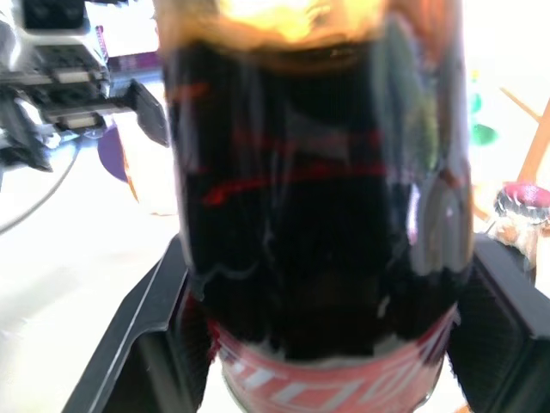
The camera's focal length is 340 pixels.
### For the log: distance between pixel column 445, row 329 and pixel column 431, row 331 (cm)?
I'd say 0.4 cm.

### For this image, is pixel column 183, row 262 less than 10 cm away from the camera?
Yes

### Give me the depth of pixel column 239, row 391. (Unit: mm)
That's 65 mm.

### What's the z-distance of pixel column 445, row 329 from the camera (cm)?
Close to 6.3 cm.

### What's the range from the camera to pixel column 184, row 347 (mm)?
About 61 mm.

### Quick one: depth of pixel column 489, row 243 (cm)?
Looks like 7.0 cm.

